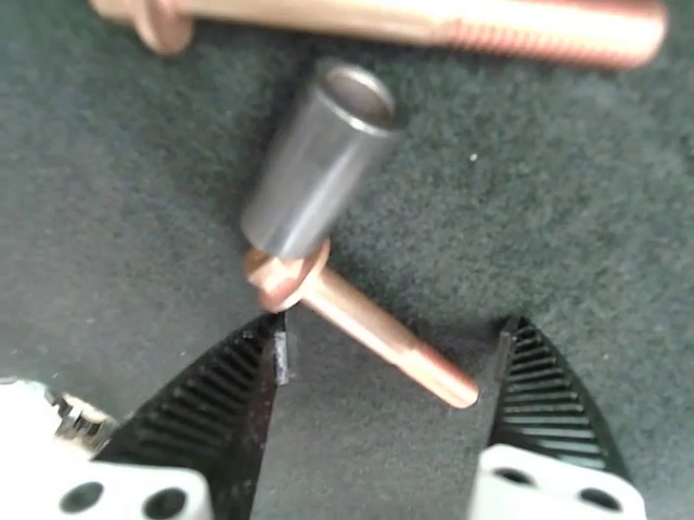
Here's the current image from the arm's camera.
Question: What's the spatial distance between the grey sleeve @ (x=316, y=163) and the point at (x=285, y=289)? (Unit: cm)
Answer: My estimate is 3.5 cm.

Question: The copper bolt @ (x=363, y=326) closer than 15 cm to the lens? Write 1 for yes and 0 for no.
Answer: 1

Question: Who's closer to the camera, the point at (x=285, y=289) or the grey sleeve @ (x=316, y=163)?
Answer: The grey sleeve @ (x=316, y=163) sits closer.

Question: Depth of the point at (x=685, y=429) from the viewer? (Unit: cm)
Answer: 12.5 cm or so.

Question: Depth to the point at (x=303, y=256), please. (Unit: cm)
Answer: Approximately 10.1 cm.

